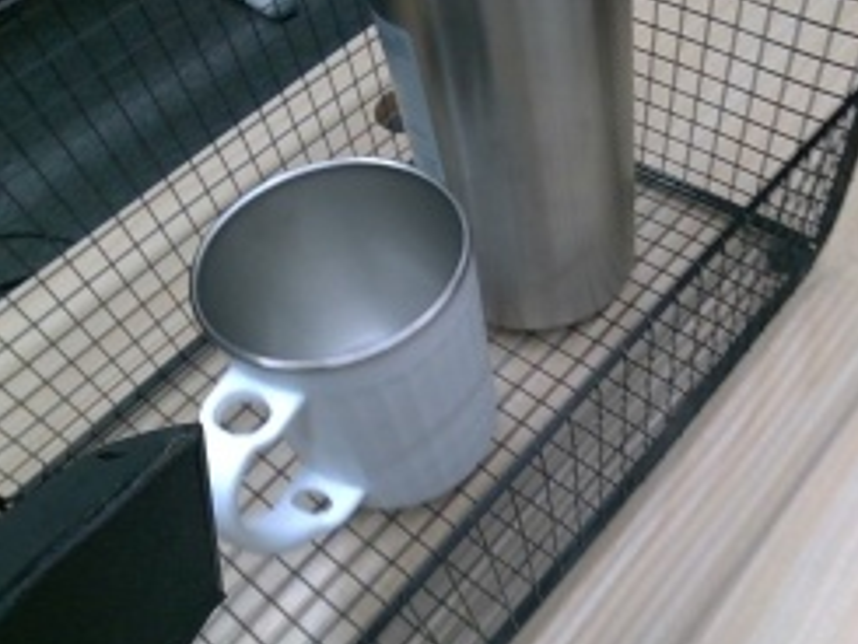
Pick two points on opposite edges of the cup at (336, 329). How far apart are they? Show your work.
Actual size ≈ 11.8 cm
Edges: (312, 165), (361, 500)
Size in the image = √((361 − 312)² + (500 − 165)²) = 339 px
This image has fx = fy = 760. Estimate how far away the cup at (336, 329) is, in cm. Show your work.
Distance from the camera = focal length × actual size ÷ size in the image = 760 × 11.8 ÷ 339 = 26.5 cm
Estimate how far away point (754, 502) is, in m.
0.295
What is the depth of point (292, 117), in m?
0.452
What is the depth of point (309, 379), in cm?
21.4
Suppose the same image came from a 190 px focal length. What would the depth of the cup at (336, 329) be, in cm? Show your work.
Distance from the camera = focal length × actual size ÷ size in the image = 190 × 11.8 ÷ 339 = 6.6 cm
